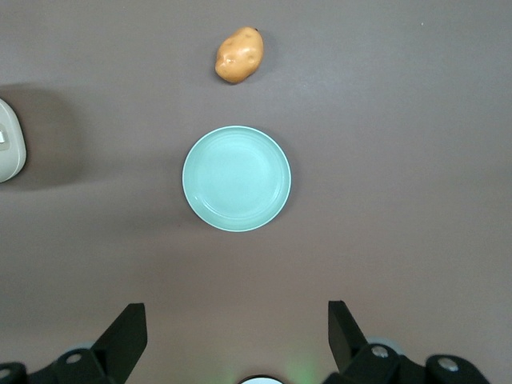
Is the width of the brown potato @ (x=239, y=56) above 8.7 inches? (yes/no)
No
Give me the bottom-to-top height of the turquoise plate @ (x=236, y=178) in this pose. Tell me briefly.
As it sits, the turquoise plate @ (x=236, y=178) is 0.7 inches tall.
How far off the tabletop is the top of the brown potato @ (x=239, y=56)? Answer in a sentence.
Measured up from the tabletop, the highest point of the brown potato @ (x=239, y=56) is at 2.0 inches.
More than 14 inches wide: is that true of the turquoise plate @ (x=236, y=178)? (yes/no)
No
